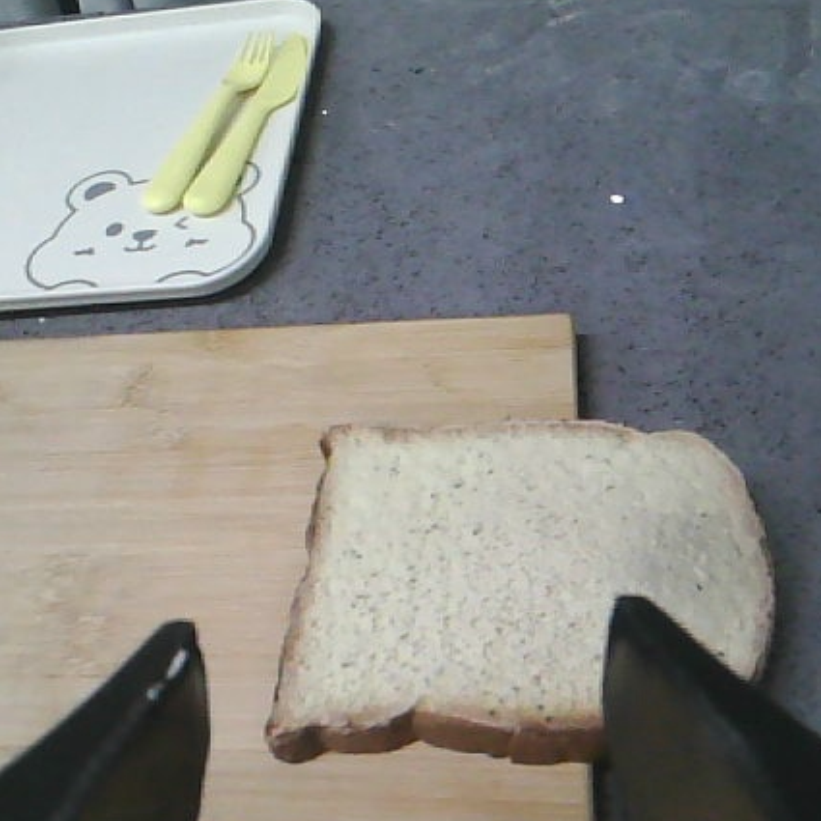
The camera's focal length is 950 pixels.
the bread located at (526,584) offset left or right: 0.035 meters right
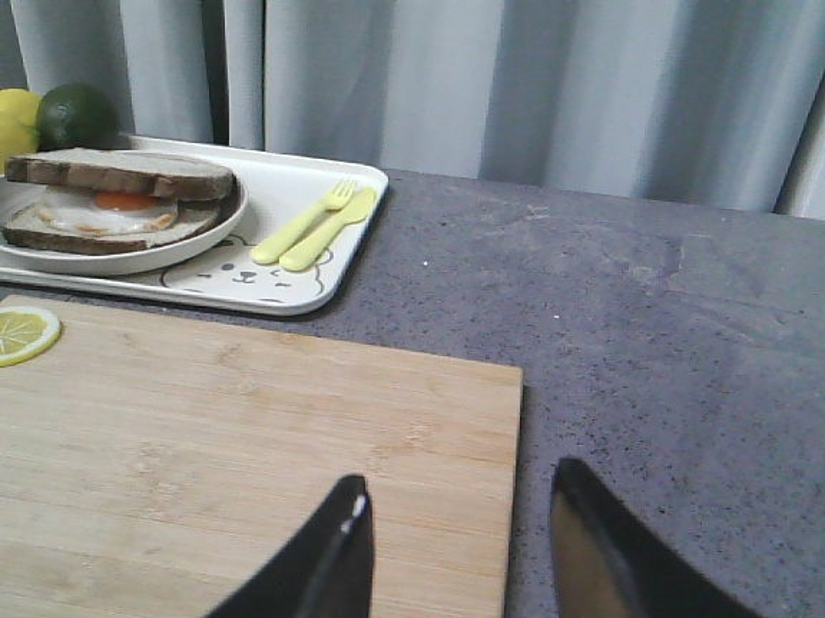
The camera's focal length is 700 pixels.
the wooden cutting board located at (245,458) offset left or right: 0.107 meters left
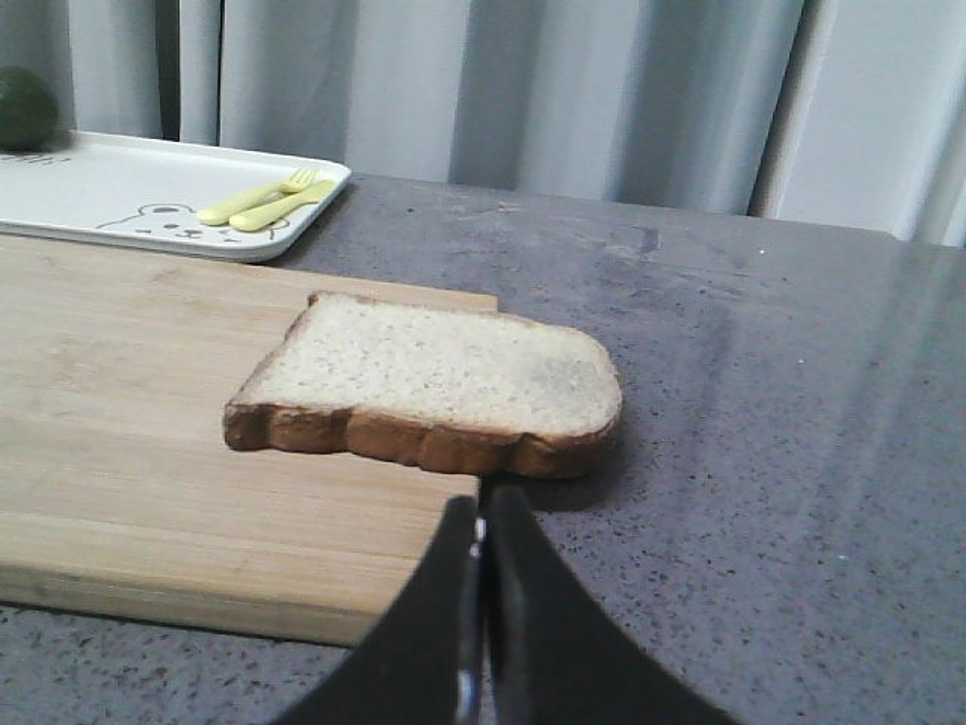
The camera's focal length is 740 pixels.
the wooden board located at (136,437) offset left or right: 0.121 meters left
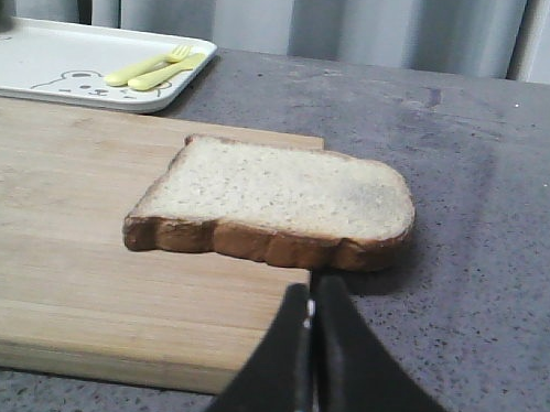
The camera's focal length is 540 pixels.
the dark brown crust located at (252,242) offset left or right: 0.030 meters left
